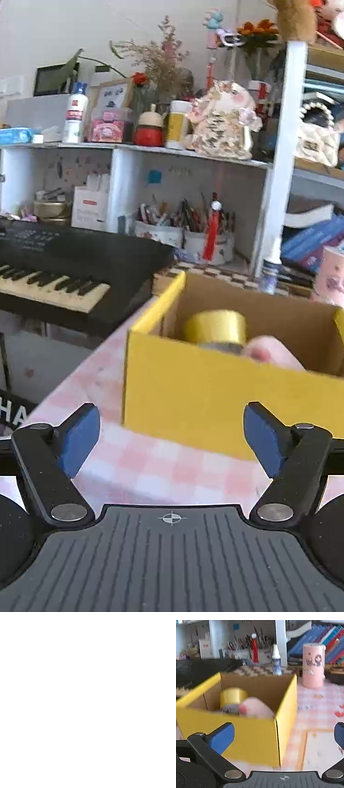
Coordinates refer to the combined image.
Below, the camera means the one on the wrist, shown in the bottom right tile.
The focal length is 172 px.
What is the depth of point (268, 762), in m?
0.305
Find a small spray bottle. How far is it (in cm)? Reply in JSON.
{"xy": [276, 660], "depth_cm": 63.2}
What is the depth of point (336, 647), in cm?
75.9
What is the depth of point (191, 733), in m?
0.325
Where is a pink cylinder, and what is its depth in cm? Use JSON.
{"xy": [313, 666], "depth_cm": 61.2}
